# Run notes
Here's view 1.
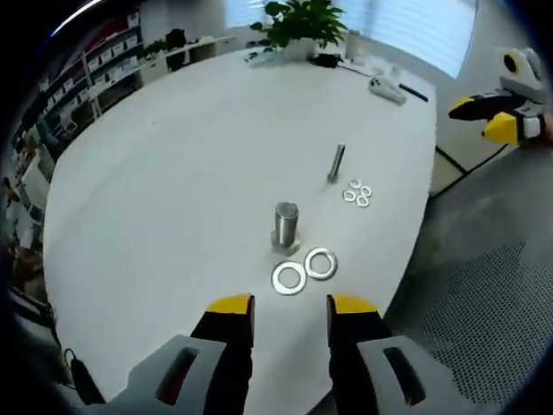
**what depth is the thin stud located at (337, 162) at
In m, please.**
0.227 metres.

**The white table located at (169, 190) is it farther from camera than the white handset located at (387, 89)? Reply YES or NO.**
NO.

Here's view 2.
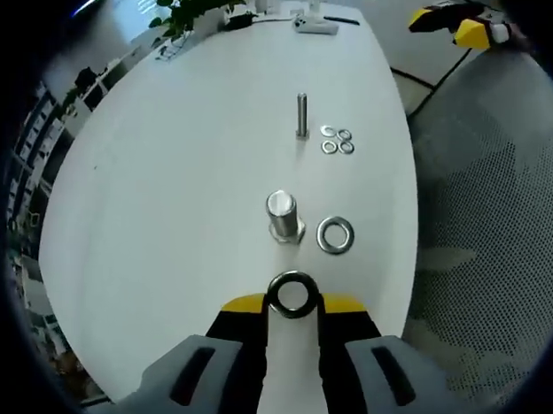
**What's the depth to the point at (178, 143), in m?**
0.240 metres.

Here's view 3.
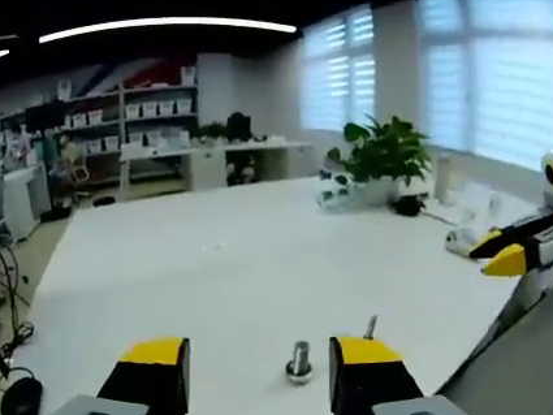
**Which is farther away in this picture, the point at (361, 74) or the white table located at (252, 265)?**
The point at (361, 74).

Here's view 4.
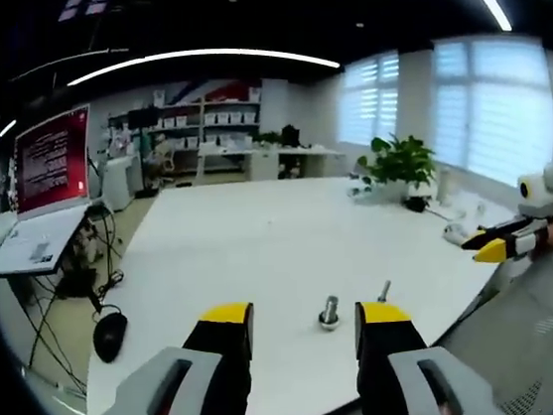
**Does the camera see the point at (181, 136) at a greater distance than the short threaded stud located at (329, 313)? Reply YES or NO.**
YES.

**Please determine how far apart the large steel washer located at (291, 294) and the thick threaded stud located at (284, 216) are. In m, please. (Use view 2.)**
0.084 metres.

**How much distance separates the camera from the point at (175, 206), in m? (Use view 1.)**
0.234 metres.

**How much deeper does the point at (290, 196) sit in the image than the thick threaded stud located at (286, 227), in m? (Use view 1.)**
0.084 metres.

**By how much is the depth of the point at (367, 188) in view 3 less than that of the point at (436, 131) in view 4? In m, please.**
0.983 metres.

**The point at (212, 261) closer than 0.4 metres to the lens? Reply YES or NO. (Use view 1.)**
YES.

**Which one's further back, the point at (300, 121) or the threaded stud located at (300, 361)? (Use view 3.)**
The point at (300, 121).

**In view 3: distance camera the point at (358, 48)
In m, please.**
3.093 metres.

